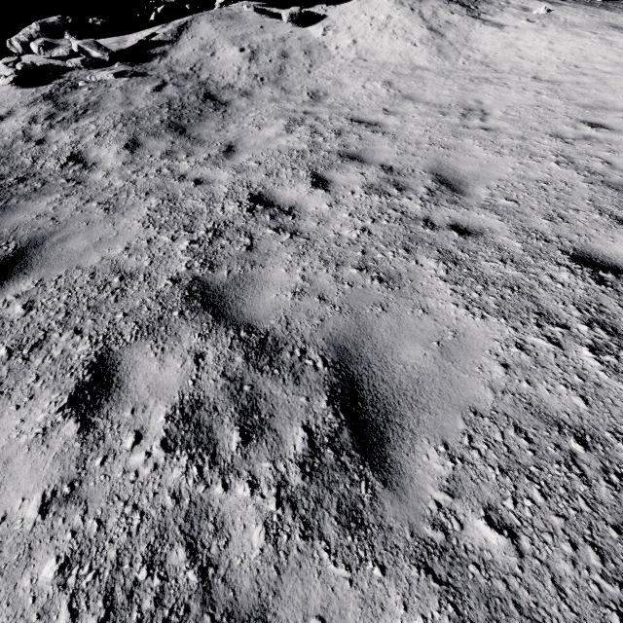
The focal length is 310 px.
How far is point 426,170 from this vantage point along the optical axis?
514cm

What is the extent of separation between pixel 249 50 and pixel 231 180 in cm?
883

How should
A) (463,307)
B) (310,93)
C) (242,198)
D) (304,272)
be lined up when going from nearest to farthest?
(463,307), (304,272), (242,198), (310,93)

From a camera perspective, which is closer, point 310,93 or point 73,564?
point 73,564

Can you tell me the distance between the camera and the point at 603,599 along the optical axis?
56.7 inches

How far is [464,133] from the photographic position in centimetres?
630

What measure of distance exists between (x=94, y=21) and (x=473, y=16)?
48.9ft

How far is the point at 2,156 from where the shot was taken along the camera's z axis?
20.1 ft

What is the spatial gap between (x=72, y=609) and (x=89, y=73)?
12796 millimetres

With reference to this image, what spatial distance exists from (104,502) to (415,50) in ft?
47.7

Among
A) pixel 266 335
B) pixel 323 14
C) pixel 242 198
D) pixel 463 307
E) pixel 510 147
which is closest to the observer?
pixel 266 335

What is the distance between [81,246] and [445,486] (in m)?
4.49

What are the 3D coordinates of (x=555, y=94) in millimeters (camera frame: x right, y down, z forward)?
(5941, -5277, 7590)

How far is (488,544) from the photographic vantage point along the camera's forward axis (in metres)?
1.59

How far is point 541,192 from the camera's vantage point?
4.42 m

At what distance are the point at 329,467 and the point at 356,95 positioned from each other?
9632mm

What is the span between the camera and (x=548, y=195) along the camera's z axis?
4348mm

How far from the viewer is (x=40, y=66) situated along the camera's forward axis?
10.0m

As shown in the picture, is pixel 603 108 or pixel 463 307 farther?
pixel 603 108

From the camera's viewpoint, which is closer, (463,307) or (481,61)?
(463,307)

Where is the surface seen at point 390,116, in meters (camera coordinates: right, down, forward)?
(1.88, -4.61, 7.36)

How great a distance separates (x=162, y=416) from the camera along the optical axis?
2.14 meters

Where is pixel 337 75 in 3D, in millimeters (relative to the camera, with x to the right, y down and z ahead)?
(809, -7401, 9766)
